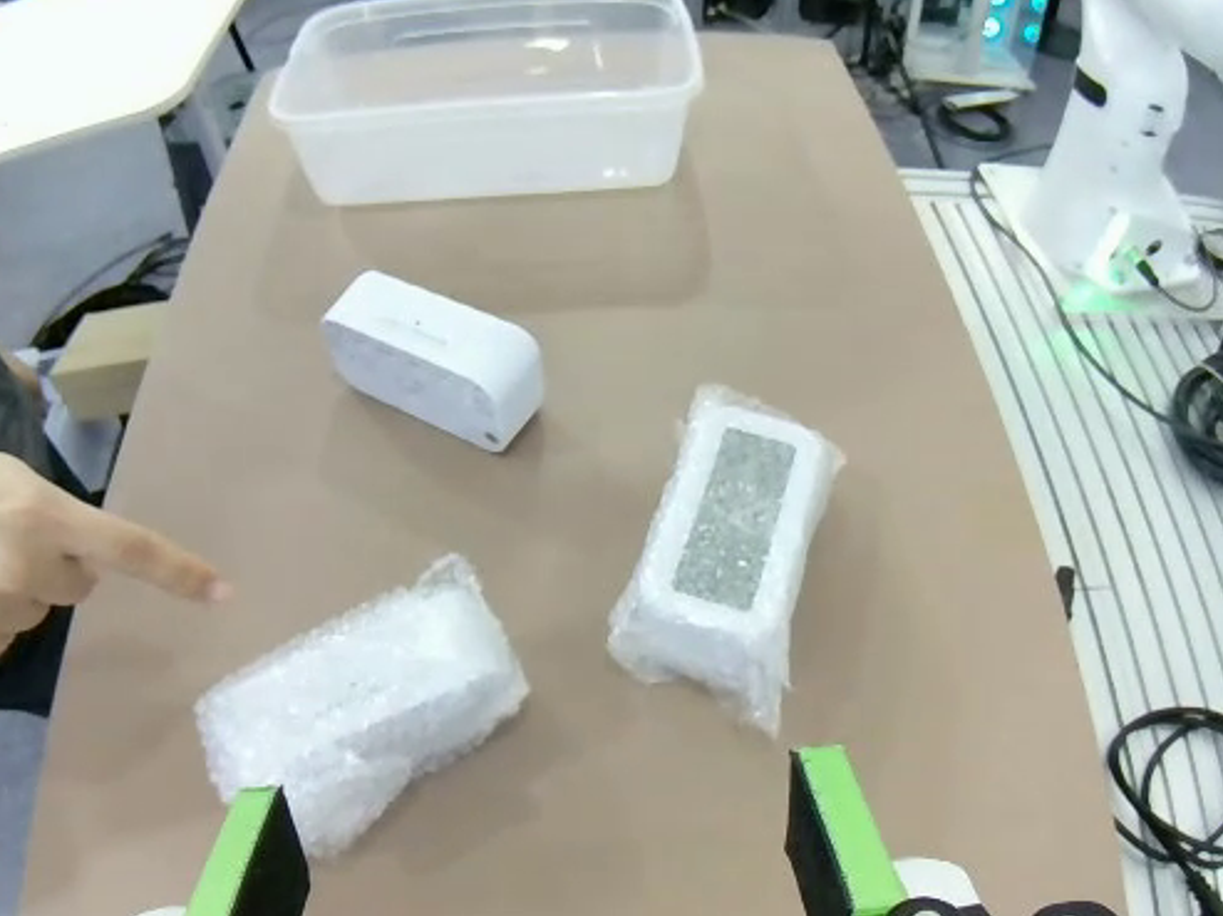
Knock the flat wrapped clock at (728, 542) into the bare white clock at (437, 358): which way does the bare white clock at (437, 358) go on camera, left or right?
left
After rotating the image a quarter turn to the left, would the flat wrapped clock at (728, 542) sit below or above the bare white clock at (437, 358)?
above
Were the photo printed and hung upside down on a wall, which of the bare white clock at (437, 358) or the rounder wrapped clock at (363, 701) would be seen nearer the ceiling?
the rounder wrapped clock
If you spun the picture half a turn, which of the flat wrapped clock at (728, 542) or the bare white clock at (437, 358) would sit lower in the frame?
the bare white clock
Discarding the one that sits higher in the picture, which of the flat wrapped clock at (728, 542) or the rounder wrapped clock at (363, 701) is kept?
the rounder wrapped clock
